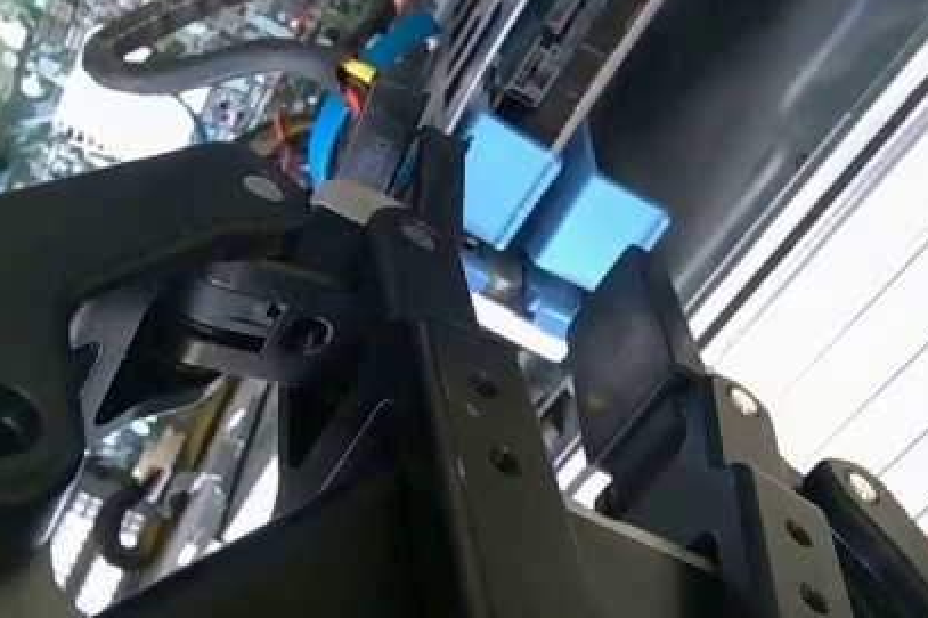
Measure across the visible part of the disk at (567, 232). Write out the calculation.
Actual span ≈ 2.7 cm
Edges: (533, 264), (618, 185)
Apparent span = √((618 - 533)² + (264 - 185)²) = 116 px
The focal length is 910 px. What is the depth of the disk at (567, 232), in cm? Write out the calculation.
Distance from the camera = focal length · actual span / apparent span = 910 · 2.7 / 116 = 21.2 cm
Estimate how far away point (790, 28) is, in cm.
23.0
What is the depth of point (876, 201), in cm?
36.9
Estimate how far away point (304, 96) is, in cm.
32.1
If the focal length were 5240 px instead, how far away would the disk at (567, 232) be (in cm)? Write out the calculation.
Distance from the camera = focal length · actual span / apparent span = 5240 · 2.7 / 116 = 122.0 cm
